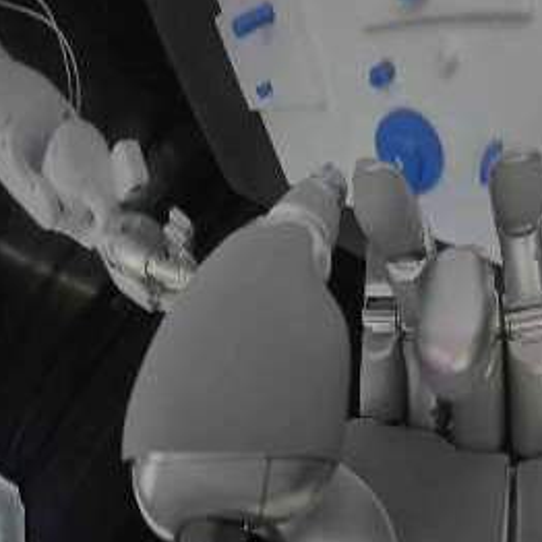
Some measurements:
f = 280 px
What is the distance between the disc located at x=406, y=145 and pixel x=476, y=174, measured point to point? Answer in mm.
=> 56 mm
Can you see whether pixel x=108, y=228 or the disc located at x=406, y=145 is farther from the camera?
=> pixel x=108, y=228
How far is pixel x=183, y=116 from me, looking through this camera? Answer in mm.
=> 976 mm
